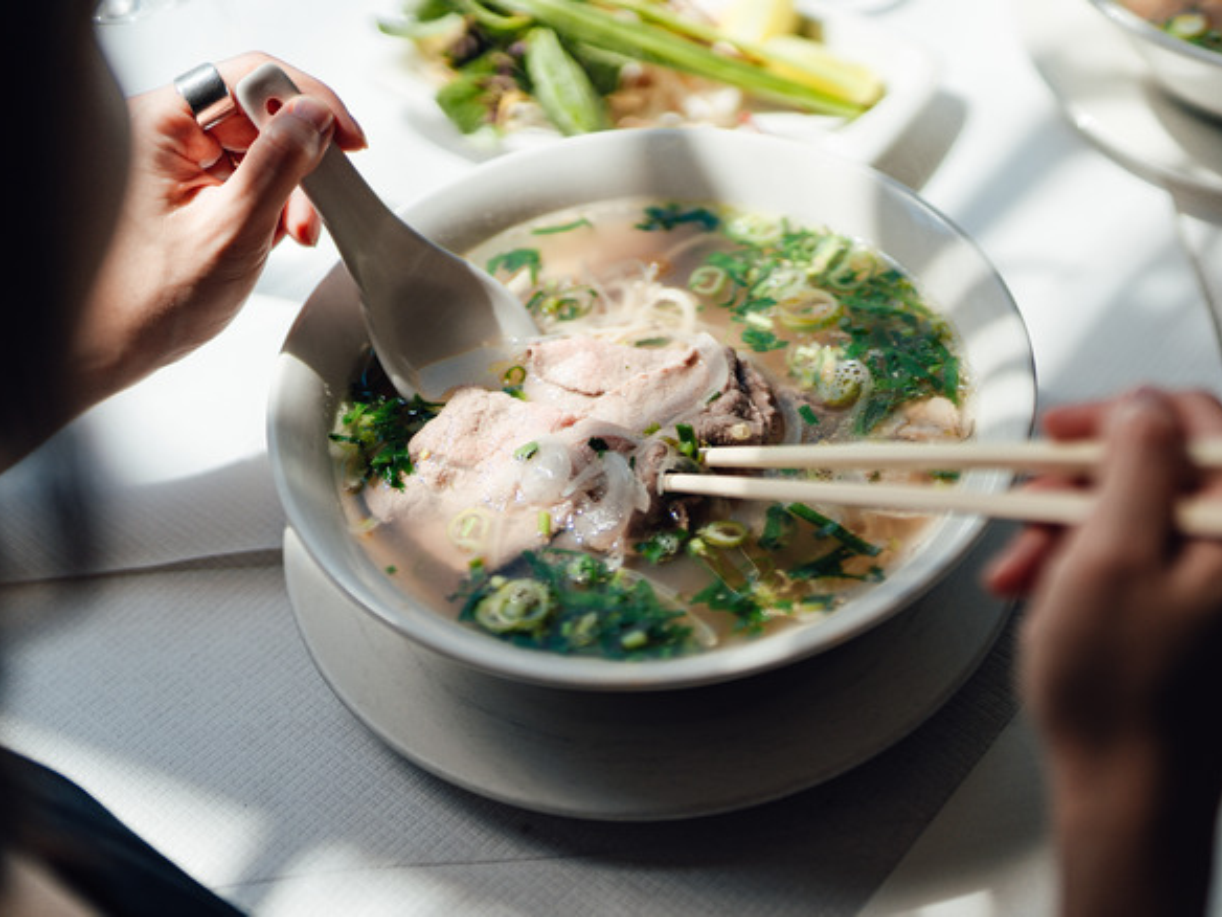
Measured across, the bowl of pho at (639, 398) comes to 181 millimeters.
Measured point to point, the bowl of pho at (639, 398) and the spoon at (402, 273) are 89 millimeters apart.
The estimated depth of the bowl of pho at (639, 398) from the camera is 500 millimeters.
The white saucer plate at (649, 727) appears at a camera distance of 425 millimeters.
